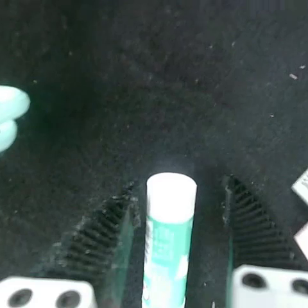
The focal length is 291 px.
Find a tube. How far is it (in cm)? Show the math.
Pixel: (170, 218)
Opposite edges: (145, 239), (190, 241)
Size in the image = √((190 − 145)² + (241 − 239)²) = 45 px
Real size ≈ 1.9 cm
Distance from the camera = focal length × real size ÷ size in the image = 291 × 1.9 ÷ 45 = 12.3 cm
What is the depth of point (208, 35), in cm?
11.0
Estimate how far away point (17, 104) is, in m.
0.110
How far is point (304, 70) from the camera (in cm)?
11.6
